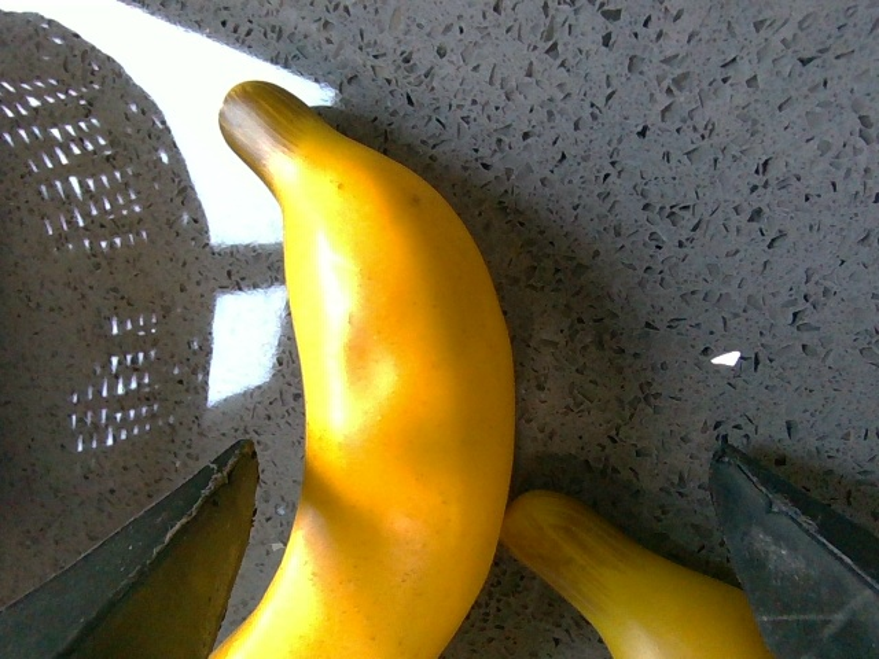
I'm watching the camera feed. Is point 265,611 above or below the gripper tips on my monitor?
below
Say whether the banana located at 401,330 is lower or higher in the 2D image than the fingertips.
higher
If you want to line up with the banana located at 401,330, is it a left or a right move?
left
